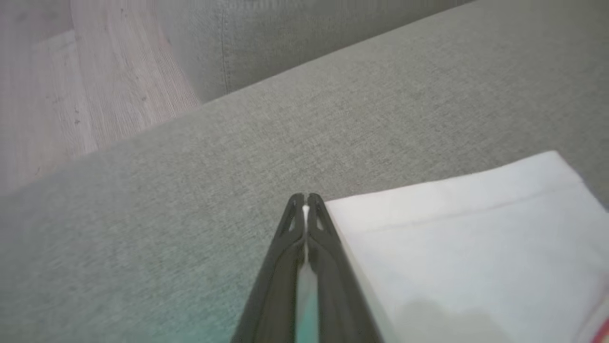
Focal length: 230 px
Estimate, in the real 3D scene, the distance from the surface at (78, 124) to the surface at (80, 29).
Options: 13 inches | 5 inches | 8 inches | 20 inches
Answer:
13 inches
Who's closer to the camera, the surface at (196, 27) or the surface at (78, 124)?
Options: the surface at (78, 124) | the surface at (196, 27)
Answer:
the surface at (196, 27)
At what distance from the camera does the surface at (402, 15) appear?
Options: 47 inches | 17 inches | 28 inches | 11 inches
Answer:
11 inches
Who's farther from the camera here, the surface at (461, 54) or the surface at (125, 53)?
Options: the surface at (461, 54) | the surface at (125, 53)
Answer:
the surface at (125, 53)
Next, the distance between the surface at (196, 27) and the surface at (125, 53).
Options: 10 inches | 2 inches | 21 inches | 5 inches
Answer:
21 inches
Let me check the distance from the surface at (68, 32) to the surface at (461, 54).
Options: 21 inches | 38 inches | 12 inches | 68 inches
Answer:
38 inches
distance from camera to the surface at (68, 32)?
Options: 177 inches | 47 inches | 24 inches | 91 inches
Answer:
24 inches
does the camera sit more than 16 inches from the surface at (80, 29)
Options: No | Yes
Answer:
Yes
